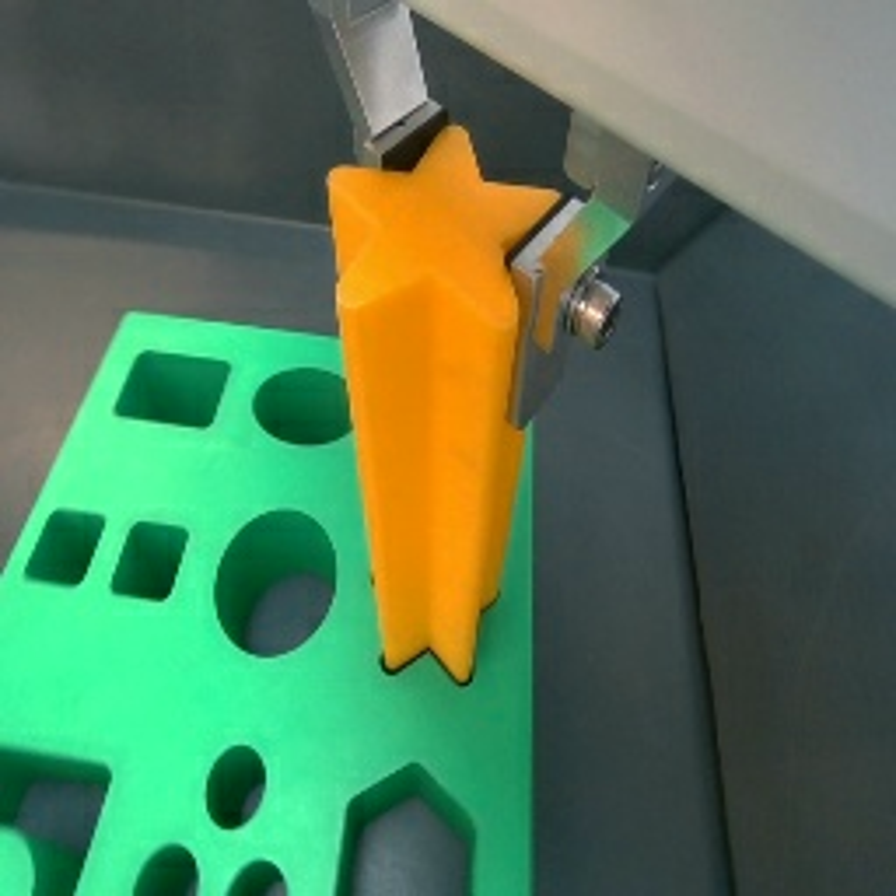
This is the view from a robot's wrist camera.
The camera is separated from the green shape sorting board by 0.233 meters.
